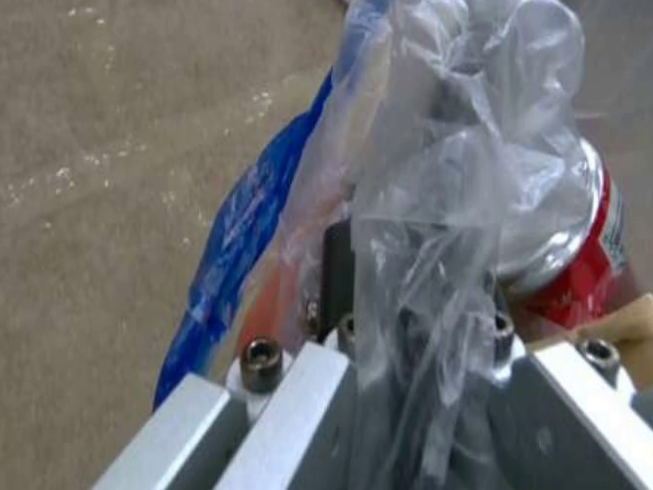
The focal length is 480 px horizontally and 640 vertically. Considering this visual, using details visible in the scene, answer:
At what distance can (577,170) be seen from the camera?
0.381 feet

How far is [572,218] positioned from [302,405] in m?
0.080

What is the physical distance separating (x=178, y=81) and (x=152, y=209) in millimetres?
154

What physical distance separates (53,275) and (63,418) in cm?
10.2

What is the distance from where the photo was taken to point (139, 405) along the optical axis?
16.27 inches

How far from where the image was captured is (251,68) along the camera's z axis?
2.130 ft

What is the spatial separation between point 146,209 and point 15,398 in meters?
0.172

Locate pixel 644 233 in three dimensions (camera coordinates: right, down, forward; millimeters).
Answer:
(138, -4, 200)

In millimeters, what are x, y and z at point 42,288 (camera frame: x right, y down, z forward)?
(-247, 28, 429)

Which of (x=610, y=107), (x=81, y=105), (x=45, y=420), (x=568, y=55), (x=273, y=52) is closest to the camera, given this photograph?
(x=568, y=55)

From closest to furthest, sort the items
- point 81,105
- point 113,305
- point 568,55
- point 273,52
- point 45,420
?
point 568,55 < point 45,420 < point 113,305 < point 81,105 < point 273,52

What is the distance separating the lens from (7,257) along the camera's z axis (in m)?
0.431

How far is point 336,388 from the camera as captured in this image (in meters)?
0.082

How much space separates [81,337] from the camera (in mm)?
423

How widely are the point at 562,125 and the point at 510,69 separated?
20 mm

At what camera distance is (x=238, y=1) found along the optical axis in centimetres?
70.8

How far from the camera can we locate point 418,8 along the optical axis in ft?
0.340

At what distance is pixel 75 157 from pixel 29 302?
5.13 inches

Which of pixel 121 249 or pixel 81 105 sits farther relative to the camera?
pixel 81 105

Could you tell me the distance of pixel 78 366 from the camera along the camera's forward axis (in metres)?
0.410

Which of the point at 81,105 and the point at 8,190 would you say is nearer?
the point at 8,190

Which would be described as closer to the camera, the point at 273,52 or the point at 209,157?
the point at 209,157

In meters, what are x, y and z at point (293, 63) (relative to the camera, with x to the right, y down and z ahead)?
(-0.047, -0.196, 0.683)
